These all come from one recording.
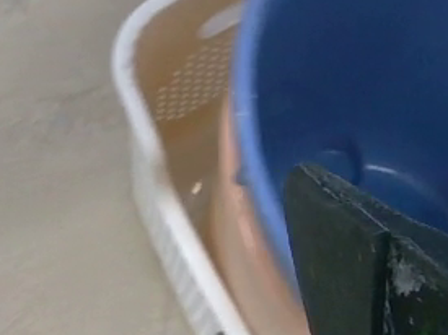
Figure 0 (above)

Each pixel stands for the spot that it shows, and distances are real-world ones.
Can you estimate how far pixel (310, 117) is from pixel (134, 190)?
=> Pixel (134, 190) and pixel (310, 117) sit about 13.6 centimeters from each other.
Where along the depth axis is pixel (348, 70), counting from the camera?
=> Measured from the camera, pixel (348, 70) is 43.7 centimeters away.
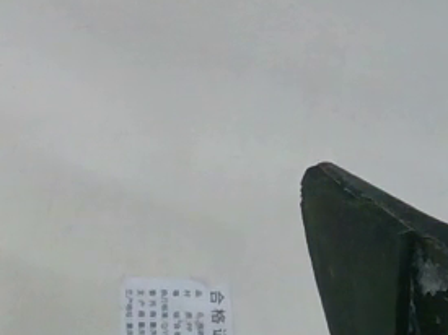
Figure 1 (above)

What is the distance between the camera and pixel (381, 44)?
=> Seen from the camera, pixel (381, 44) lies at a depth of 24.1 centimeters.
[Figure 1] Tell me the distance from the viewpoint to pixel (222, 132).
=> The range from the camera to pixel (222, 132) is 21.9 centimeters.
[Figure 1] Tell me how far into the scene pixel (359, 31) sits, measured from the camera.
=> Seen from the camera, pixel (359, 31) lies at a depth of 24.1 centimeters.
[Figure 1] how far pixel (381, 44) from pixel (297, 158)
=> Pixel (297, 158) lies at a distance from pixel (381, 44) of about 5.2 centimeters.
